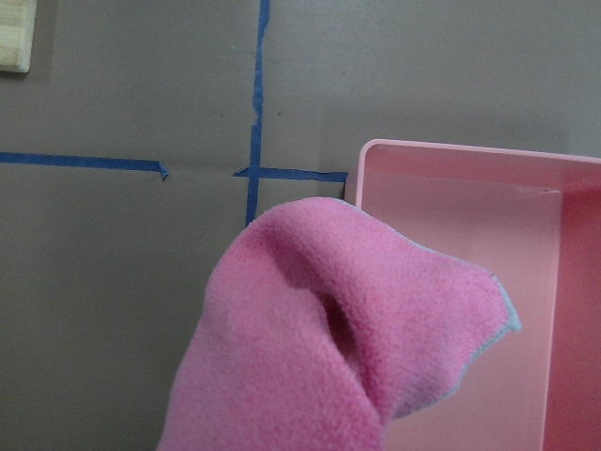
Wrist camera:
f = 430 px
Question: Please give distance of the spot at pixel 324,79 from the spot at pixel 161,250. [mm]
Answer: 227 millimeters

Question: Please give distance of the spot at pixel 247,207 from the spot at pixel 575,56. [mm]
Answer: 367 millimeters

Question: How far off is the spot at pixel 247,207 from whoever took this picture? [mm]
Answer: 417 millimeters

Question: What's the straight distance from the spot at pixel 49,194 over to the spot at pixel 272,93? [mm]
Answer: 230 millimeters

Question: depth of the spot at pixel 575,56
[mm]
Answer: 442 millimeters

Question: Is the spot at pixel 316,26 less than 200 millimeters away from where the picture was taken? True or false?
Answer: false

